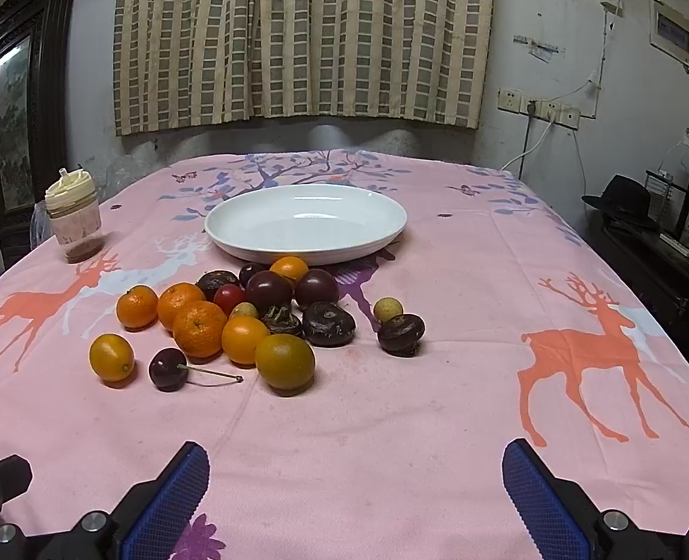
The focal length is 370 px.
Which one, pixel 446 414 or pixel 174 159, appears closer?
pixel 446 414

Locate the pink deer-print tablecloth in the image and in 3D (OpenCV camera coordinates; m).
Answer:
[415,412], at (0.045, 0.084, 0.220)

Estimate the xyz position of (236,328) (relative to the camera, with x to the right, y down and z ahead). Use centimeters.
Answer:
(-7.9, 3.4, 25.7)

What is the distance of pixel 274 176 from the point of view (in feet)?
2.402

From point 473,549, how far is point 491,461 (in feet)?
0.201

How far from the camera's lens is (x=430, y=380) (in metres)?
0.247

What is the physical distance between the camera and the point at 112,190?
1.219m

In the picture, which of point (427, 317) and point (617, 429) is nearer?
point (617, 429)

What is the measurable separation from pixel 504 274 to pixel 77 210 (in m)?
0.561

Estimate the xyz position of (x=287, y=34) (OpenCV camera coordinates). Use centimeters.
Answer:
(-19.4, -83.6, 102.2)

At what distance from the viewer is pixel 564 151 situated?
3.943 feet

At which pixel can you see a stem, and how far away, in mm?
[210, 372], 252 mm

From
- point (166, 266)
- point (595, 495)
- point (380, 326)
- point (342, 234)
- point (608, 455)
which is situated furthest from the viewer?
point (342, 234)

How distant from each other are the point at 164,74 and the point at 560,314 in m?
1.500

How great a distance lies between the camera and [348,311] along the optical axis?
1.080 feet

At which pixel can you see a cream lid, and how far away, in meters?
(70,192), 0.394 meters

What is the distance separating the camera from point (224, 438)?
0.645 feet

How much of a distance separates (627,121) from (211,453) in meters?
1.697

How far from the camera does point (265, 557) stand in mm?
127

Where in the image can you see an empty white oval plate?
[236, 233]

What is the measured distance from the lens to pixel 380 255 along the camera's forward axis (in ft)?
1.406
